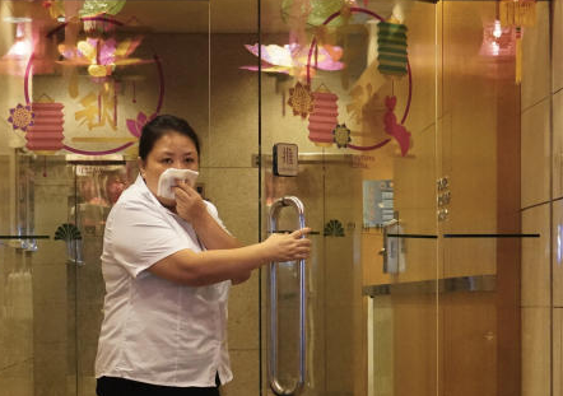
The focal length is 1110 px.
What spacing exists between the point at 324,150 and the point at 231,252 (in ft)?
1.76

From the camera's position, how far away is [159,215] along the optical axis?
3.24 meters

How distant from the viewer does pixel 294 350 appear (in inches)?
134

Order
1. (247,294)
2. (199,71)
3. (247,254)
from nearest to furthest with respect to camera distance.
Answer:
(247,254) < (199,71) < (247,294)

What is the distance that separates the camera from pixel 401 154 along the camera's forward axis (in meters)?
3.62

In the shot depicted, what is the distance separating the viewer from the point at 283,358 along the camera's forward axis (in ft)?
11.1

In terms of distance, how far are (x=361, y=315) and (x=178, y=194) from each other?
711 mm

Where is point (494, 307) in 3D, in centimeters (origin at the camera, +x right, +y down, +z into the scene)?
(71, 37, 377)

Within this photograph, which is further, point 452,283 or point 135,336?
point 452,283

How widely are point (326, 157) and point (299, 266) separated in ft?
1.16

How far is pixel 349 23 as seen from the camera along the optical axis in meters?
3.56

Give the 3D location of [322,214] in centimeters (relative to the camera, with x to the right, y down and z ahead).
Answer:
(13, 5, 348)

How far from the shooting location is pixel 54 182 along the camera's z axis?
3668mm

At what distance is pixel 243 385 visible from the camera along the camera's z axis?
388 cm

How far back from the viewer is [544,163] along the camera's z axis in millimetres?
3700

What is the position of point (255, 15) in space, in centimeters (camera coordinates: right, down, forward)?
(-8, -55, 344)

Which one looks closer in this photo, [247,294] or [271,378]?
[271,378]

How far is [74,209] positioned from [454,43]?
138cm

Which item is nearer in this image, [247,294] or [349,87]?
[349,87]

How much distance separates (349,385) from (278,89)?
0.95 metres

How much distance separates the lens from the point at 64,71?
3679 mm

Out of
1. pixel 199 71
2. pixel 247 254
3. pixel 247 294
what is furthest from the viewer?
pixel 247 294

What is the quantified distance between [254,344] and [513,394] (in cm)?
171
